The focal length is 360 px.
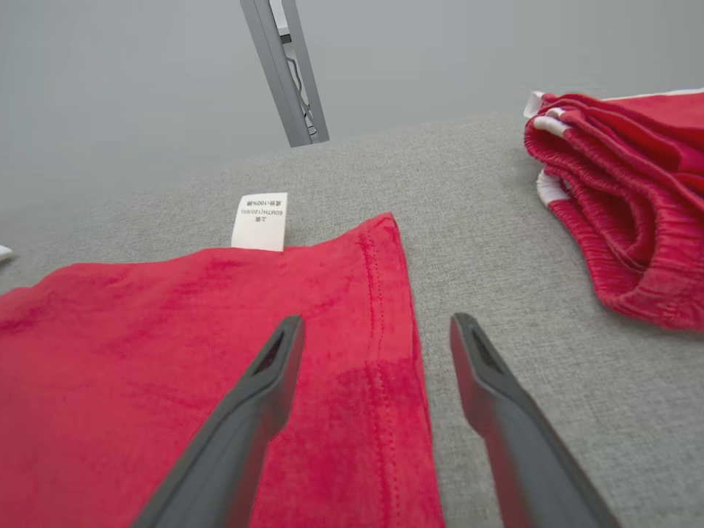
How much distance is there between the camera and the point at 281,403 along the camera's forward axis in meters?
0.08

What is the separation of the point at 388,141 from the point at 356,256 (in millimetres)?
160

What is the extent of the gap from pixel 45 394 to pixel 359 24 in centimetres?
55.8

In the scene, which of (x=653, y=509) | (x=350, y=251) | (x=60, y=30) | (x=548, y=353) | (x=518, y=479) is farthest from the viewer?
(x=60, y=30)

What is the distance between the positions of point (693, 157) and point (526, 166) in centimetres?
11.0

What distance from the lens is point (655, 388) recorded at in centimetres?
11.2

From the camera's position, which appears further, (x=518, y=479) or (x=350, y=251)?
(x=350, y=251)

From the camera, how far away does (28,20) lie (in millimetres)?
506

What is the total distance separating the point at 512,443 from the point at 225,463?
2.10 inches

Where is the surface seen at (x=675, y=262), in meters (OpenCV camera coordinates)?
(0.101, -0.001, 0.106)

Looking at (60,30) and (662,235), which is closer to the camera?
(662,235)

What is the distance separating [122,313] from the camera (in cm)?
17.6

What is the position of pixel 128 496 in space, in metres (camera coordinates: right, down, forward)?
(-0.074, 0.077, 0.115)

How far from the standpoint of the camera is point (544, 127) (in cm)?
17.6

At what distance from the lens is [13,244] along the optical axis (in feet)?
0.93

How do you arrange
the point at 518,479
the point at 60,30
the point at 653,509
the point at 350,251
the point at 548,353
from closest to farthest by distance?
the point at 518,479 < the point at 653,509 < the point at 548,353 < the point at 350,251 < the point at 60,30

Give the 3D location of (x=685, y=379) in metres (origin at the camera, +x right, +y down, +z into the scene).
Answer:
(0.114, 0.039, 0.112)

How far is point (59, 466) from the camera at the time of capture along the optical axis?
0.13 m

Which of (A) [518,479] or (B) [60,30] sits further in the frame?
(B) [60,30]

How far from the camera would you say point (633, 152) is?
140 millimetres

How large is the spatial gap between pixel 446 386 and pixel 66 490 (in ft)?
0.45

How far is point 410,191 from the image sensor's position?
22.5 cm

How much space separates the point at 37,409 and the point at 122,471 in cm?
5.6
